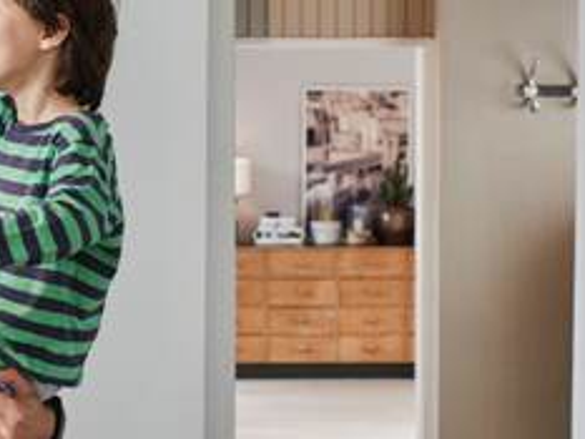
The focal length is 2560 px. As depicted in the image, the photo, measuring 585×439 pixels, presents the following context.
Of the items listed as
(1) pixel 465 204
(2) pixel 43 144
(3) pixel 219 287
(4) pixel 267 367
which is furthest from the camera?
(4) pixel 267 367

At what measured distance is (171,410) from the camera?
5.09 m

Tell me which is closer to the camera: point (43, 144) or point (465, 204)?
point (43, 144)

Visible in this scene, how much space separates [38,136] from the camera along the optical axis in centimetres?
235

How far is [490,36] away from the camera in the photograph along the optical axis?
8.03 m

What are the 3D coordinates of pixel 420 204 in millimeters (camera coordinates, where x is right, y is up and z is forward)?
(418, 49, 8462)

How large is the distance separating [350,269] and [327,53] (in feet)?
4.13

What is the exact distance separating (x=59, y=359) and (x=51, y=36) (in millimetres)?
301

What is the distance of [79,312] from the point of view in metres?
2.36

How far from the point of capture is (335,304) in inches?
475

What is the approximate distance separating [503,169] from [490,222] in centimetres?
18

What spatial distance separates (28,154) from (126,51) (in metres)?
2.71

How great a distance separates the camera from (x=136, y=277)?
5073 mm

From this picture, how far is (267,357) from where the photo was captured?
39.6 feet

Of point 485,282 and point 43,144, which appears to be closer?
point 43,144

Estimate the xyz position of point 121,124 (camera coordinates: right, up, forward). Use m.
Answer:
(-0.34, 0.19, 5.05)

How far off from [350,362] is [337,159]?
1.07 metres

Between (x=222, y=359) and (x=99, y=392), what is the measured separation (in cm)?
37

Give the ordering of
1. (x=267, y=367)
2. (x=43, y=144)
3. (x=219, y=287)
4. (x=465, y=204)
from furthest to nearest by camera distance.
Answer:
(x=267, y=367) → (x=465, y=204) → (x=219, y=287) → (x=43, y=144)

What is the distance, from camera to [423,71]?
833cm

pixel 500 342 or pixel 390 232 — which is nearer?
pixel 500 342

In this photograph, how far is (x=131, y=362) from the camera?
507 centimetres

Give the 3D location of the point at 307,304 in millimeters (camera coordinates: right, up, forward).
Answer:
(70, -399, 12040)
